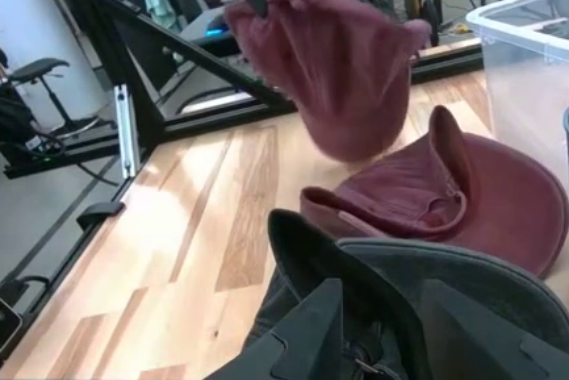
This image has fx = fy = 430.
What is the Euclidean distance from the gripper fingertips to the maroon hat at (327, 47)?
Right now, the maroon hat at (327, 47) is 12.9 in from the gripper tips.
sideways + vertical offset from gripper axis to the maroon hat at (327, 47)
To center the maroon hat at (327, 47) on the tool axis, the gripper moves 1.0 in left and 2.7 in up.
